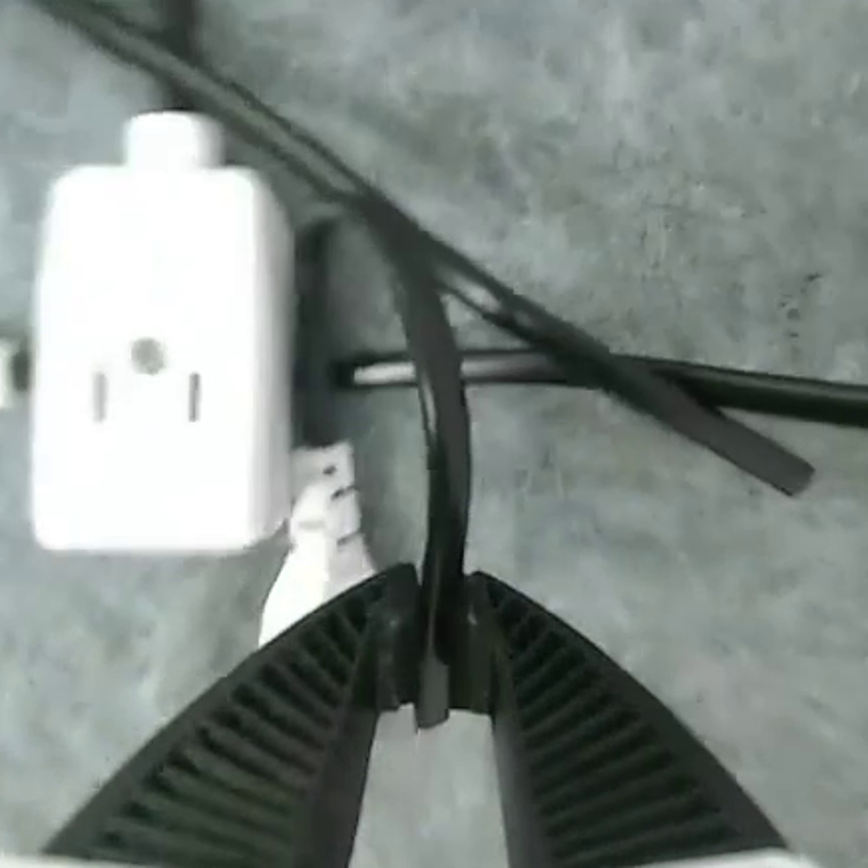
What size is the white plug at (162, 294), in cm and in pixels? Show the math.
True size ≈ 5.8 cm
Edge pixels: (162, 112), (162, 550)
Size in pixels = 550 − 112 = 438 px
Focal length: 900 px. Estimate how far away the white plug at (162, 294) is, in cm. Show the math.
Depth = focal length × true size / size in pixels = 900 × 5.8 / 438 = 11.9 cm
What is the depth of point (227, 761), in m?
0.090
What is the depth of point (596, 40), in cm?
13.0
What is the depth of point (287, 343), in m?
0.127
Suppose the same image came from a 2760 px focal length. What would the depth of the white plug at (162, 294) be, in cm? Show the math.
Depth = focal length × true size / size in pixels = 2760 × 5.8 / 438 = 36.5 cm
